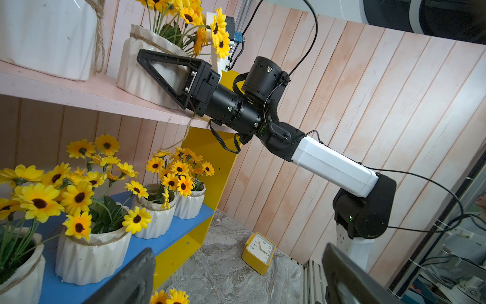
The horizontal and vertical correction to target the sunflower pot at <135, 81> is 0.13 m to the left and 0.07 m up.
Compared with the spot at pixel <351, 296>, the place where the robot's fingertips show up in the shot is higher.
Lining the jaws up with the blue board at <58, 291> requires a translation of 0.24 m to the left and 0.17 m down.
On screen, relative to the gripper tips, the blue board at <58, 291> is lower.
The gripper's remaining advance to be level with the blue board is 0.06 m.
